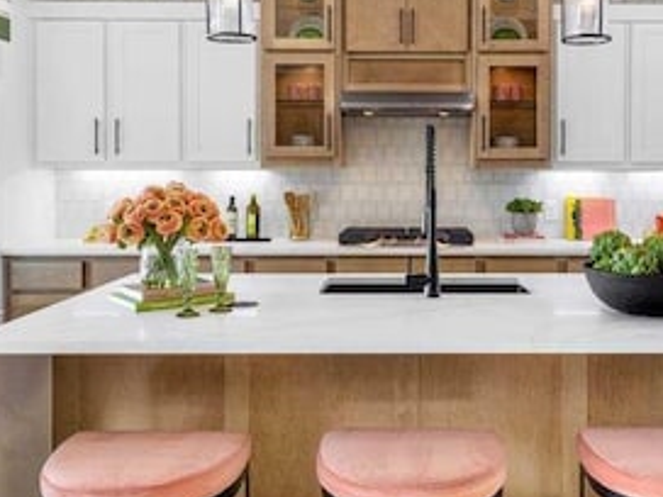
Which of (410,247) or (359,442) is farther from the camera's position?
(410,247)

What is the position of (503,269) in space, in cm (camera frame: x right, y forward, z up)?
(94, 444, -11)

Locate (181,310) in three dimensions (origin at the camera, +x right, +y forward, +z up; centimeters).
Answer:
(-41, 236, -16)

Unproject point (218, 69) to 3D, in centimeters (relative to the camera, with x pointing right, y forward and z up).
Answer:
(-65, 479, 105)

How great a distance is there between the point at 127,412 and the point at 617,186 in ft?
11.4

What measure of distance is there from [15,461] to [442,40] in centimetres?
317

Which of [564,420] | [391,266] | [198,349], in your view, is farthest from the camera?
[391,266]

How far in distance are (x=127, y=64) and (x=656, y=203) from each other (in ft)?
10.8

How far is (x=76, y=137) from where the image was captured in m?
4.91

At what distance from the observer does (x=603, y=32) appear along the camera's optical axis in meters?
2.24

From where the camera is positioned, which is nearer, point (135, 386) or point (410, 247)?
point (135, 386)

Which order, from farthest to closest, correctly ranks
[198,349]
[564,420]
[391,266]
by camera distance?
[391,266]
[564,420]
[198,349]

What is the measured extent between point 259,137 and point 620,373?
295cm

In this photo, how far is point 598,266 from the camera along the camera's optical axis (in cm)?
222

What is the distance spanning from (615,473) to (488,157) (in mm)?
3019

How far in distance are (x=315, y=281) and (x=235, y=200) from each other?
7.51ft

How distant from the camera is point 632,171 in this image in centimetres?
486

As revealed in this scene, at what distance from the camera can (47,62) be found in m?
4.87

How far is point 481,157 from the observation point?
4.68 meters

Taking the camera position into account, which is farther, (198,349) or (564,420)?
(564,420)

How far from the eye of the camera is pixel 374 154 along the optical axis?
503 centimetres

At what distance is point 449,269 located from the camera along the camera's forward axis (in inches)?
175

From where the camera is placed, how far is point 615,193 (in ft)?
16.2
